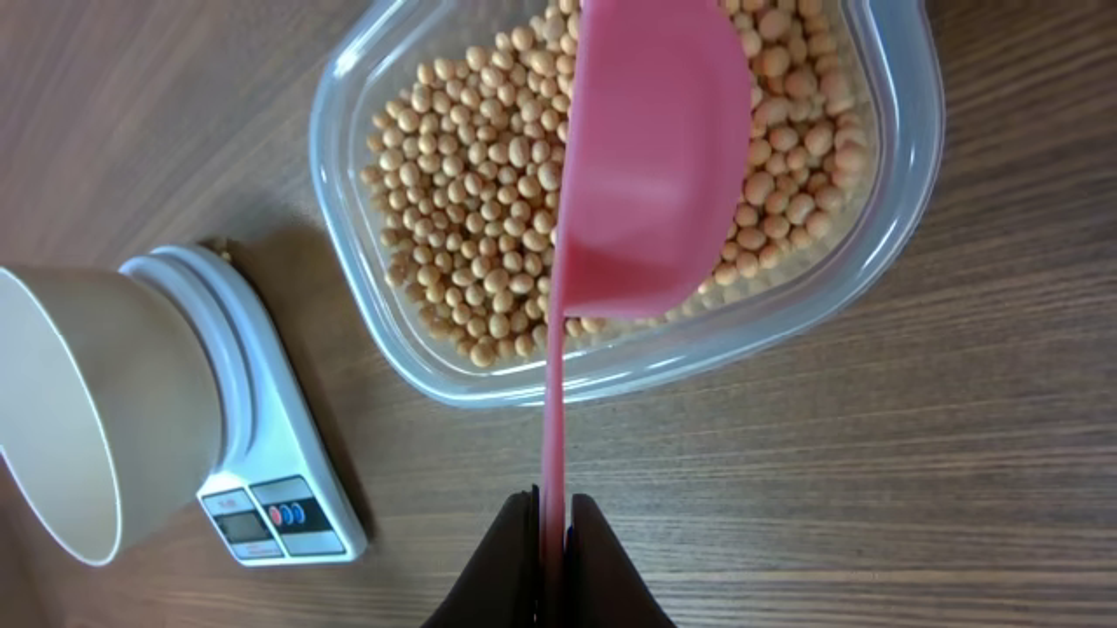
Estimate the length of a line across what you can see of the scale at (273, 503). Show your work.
True size ≈ 21.4 cm
Edge pixels: (163, 247), (301, 562)
Apparent size = √((301 - 163)² + (562 - 247)²) = 344 px
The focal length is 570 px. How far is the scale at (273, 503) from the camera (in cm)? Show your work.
Depth = focal length × true size / apparent size = 570 × 21.4 / 344 = 35.5 cm
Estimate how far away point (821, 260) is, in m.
0.118
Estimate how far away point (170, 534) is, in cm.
50.5
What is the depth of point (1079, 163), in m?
0.142
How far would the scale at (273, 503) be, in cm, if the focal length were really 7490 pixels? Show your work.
Depth = focal length × true size / apparent size = 7490 × 21.4 / 344 = 465.9 cm
